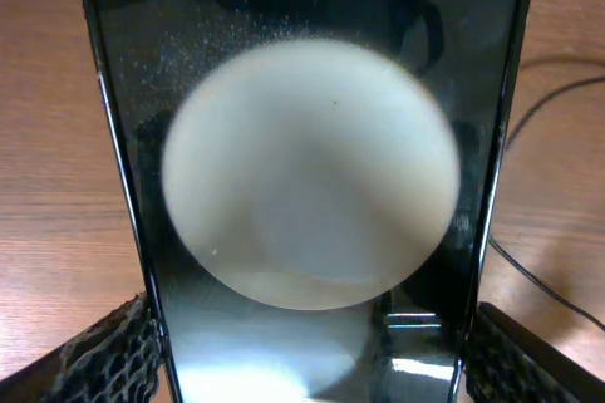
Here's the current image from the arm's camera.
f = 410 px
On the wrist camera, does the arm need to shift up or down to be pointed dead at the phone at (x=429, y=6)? up
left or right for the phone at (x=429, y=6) right
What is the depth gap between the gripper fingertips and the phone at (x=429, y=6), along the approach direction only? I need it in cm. ~0.6 centimetres
